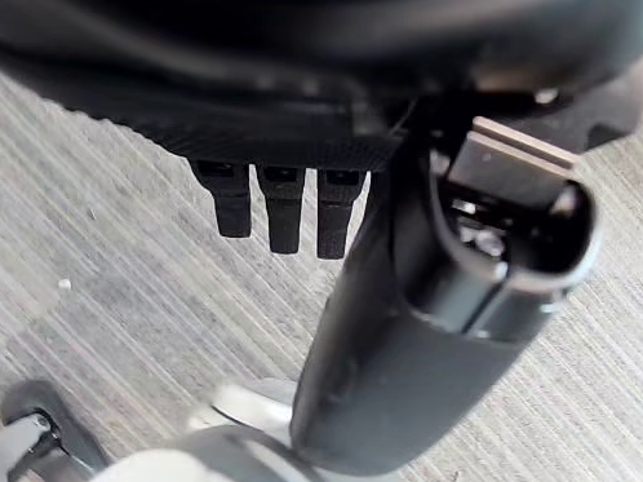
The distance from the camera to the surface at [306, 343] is 22.8in.
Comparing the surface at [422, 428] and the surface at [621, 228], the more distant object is the surface at [621, 228].
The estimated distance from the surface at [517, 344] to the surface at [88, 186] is 25.8in.
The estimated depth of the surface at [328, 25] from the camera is 1.9in.
